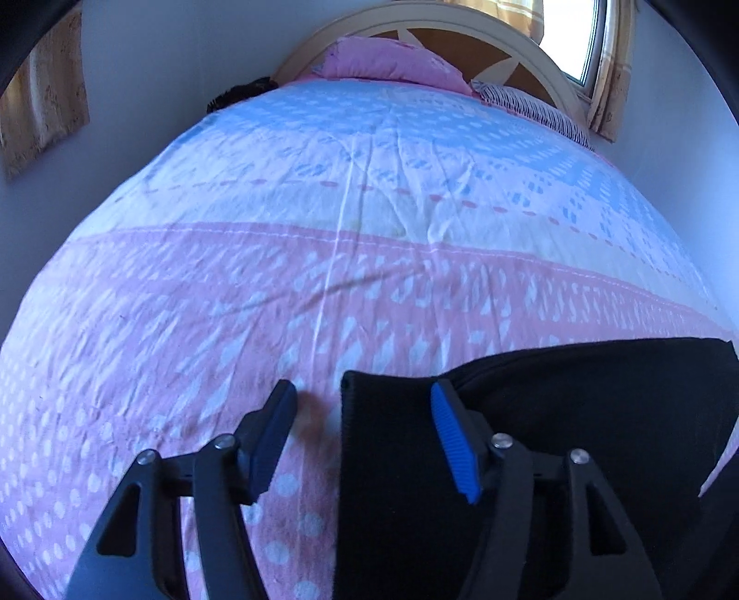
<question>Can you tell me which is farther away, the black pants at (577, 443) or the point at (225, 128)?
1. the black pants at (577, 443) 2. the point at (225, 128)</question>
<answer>2.</answer>
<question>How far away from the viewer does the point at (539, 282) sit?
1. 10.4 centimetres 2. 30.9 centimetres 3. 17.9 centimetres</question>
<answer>3.</answer>
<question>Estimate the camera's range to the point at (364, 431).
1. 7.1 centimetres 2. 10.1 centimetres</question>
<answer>2.</answer>
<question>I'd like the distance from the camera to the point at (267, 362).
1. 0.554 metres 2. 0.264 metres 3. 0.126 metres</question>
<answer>3.</answer>
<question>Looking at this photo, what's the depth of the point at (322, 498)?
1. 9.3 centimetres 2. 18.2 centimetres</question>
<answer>1.</answer>
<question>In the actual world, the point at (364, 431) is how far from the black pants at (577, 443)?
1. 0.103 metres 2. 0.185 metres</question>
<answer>1.</answer>
